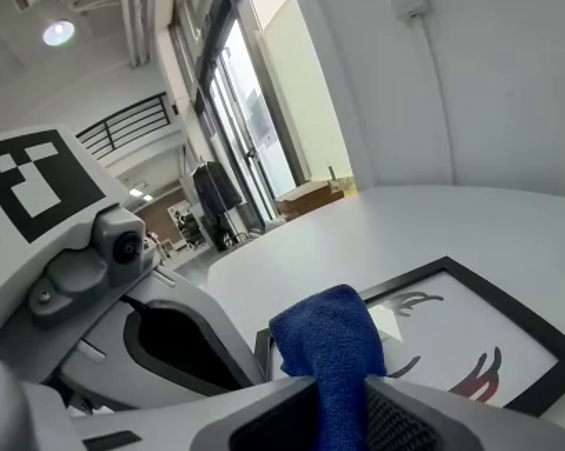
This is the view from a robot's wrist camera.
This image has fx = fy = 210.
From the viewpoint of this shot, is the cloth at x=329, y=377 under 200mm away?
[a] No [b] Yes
b
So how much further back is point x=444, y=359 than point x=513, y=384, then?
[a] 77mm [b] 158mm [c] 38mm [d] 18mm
c
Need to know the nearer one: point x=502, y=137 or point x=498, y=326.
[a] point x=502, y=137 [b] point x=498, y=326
b
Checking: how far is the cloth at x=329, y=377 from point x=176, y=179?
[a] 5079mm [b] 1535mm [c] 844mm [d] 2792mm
a
